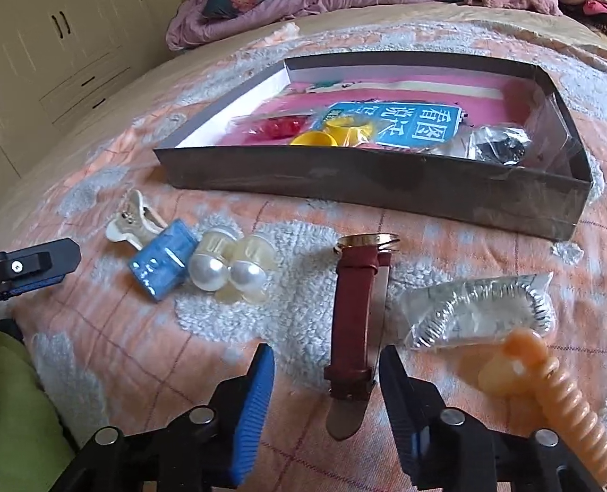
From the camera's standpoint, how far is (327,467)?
0.338 feet

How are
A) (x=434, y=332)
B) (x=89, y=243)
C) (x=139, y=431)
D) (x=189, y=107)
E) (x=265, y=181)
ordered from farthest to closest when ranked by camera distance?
1. (x=189, y=107)
2. (x=89, y=243)
3. (x=265, y=181)
4. (x=139, y=431)
5. (x=434, y=332)

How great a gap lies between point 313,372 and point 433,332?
0.178 ft

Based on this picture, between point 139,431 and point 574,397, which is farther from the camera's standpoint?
point 139,431

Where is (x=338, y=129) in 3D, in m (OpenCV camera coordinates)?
(0.024, -0.084, 0.223)

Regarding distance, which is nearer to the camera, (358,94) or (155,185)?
(155,185)

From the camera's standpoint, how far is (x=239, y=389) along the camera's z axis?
0.087 metres

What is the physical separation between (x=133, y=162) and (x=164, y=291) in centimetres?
28.9

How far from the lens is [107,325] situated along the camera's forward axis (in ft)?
0.616

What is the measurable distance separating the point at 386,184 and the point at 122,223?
17.7 cm

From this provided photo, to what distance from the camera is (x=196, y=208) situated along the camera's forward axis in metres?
0.229

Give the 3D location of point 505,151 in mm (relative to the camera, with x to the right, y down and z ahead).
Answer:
(113, -57, 155)

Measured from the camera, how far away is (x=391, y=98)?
29.0 centimetres

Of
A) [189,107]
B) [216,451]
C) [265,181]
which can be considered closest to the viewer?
[216,451]

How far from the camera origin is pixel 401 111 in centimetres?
25.7

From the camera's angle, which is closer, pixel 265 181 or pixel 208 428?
pixel 208 428

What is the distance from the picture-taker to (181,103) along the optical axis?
46.3 cm

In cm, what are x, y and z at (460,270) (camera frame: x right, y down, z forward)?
(7.7, 1.1, 14.8)

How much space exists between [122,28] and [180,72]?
179.1 cm

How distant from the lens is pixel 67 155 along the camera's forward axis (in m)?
0.623

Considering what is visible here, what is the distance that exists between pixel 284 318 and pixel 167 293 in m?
0.083

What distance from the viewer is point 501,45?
42.1 cm

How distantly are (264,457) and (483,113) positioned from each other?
297mm
